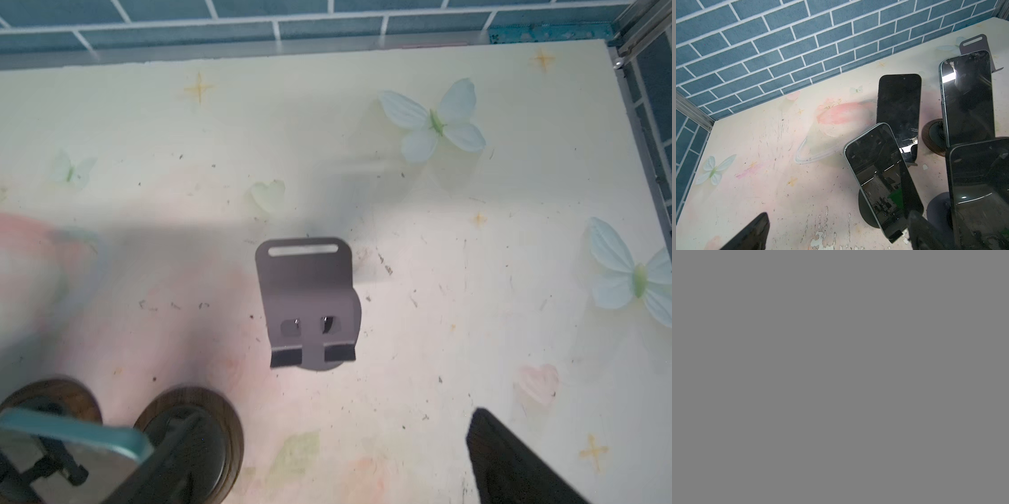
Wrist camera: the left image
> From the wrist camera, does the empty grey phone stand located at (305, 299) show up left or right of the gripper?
left
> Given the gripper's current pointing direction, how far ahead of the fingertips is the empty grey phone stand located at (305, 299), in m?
0.104
